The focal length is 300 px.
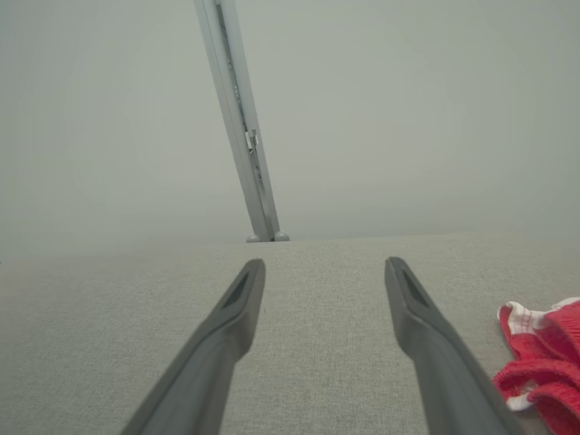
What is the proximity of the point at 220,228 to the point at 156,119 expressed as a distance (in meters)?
0.294

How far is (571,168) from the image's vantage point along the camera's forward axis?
22.20 inches

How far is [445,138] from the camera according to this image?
60.8 centimetres

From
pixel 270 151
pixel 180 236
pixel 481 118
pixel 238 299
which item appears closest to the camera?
pixel 238 299

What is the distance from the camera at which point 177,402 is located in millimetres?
57

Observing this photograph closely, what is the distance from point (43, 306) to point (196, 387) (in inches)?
18.33

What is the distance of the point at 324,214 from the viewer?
74.9 cm

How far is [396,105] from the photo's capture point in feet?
1.995

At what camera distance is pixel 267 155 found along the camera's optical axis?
2.361 ft

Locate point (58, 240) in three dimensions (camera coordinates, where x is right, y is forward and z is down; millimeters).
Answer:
(-710, 970, 74)

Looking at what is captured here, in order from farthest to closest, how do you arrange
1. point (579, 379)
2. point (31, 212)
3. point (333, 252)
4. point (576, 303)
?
point (31, 212) > point (333, 252) > point (576, 303) > point (579, 379)

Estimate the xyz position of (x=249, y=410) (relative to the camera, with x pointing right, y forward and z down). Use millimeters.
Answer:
(-31, 217, 146)

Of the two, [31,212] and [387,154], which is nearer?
[387,154]

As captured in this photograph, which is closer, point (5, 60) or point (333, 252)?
point (333, 252)

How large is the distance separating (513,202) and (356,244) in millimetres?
450

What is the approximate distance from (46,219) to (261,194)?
26.54 inches

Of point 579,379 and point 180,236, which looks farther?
point 180,236

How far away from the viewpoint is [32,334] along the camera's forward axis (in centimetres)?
34.9

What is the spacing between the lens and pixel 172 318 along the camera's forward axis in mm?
331

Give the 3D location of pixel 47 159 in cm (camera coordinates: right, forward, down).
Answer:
(-63.9, 84.9, -15.2)

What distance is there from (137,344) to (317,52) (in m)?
0.581

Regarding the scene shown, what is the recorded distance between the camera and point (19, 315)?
391 mm

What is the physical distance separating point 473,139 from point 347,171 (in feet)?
0.900
